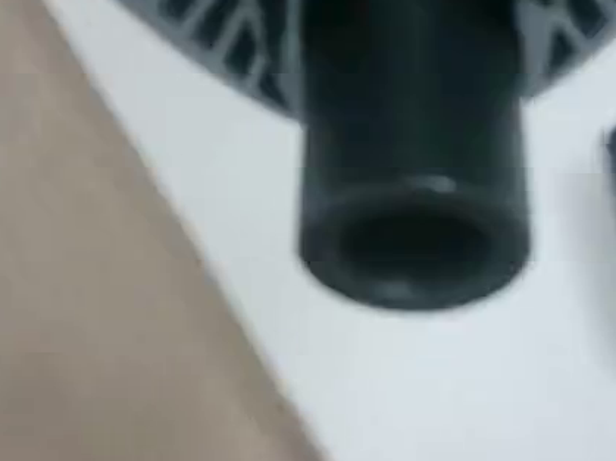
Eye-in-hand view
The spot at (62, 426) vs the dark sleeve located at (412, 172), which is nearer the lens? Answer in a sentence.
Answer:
The dark sleeve located at (412, 172) is the nearer one.
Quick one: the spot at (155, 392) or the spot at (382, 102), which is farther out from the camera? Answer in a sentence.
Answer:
It's the spot at (155, 392).
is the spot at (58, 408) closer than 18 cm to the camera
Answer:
no
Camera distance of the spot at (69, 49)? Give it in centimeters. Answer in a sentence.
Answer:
Its depth is about 21.4 cm.
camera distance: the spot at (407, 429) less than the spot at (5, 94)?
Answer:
no
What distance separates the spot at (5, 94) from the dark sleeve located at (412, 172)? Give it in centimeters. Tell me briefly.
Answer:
About 16.1 cm apart.
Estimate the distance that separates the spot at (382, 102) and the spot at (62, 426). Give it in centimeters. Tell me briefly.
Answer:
Estimated: 17.8 cm.
